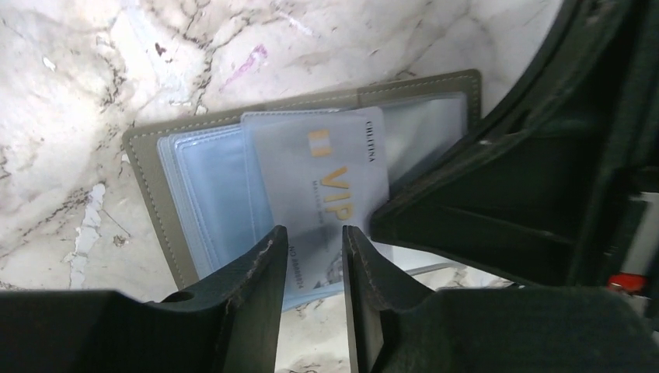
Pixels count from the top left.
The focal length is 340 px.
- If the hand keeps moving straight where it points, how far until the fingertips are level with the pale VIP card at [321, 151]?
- Approximately 2.6 cm.
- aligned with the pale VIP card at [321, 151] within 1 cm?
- no
